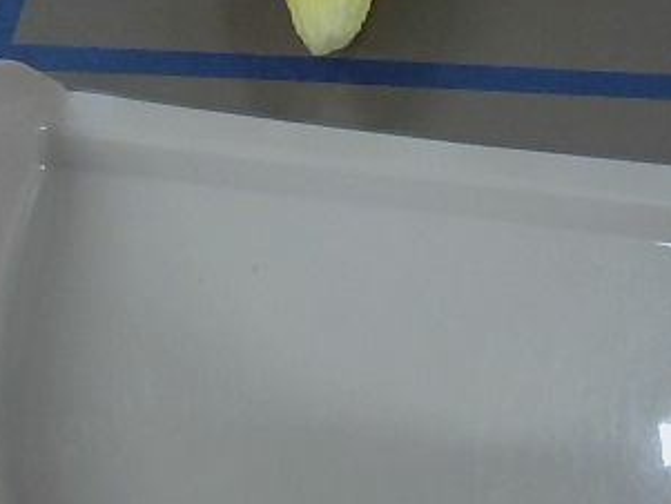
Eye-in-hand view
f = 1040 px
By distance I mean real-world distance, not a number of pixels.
Q: distance between pixel (438, 435) and pixel (435, 342)? Reply in plain English. Best guess: 0.9 in.
Please determine how far apart pixel (647, 304) and pixel (571, 482) are. Reply in plain English. 2.0 in
Estimate depth: pixel (647, 304). Reply in plain English. About 9.6 in from the camera.
